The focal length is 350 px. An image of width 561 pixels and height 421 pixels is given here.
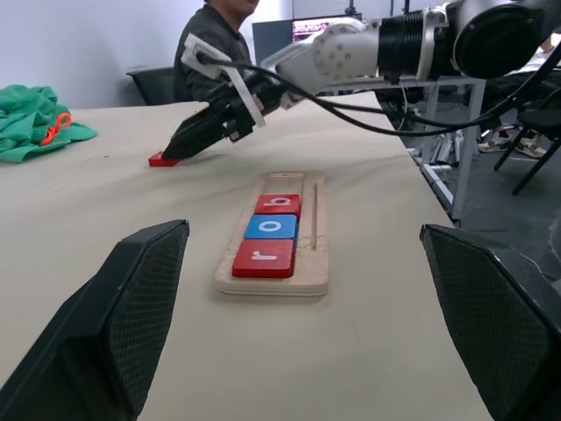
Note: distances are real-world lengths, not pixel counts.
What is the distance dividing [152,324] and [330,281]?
125mm

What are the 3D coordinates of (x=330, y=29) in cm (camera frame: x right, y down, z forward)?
(4.6, -16.6, 30.9)

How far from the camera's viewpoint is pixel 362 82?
33.1cm

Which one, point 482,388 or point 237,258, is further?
point 237,258

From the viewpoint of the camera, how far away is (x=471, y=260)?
0.076 metres

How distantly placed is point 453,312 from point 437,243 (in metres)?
0.019

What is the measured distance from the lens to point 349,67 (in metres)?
0.314

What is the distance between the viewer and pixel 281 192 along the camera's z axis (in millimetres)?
278

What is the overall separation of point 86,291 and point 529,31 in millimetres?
316

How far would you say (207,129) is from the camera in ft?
1.155

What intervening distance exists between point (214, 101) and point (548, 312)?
1.102 ft

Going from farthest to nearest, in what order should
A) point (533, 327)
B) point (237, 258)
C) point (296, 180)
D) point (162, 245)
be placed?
1. point (296, 180)
2. point (237, 258)
3. point (162, 245)
4. point (533, 327)

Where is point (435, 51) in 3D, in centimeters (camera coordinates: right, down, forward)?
(13.1, -13.6, 28.7)

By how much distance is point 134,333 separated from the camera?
0.065 m

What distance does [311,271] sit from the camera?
0.180 metres

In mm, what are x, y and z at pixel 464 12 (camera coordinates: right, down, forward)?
(142, -154, 261)

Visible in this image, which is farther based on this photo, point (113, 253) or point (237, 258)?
point (237, 258)

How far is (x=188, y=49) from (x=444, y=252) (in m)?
0.310

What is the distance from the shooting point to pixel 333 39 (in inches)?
12.05

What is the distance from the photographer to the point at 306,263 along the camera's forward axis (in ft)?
0.610

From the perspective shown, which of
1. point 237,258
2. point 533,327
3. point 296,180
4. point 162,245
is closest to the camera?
point 533,327

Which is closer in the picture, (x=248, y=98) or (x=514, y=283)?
(x=514, y=283)

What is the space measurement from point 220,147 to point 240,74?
0.352ft
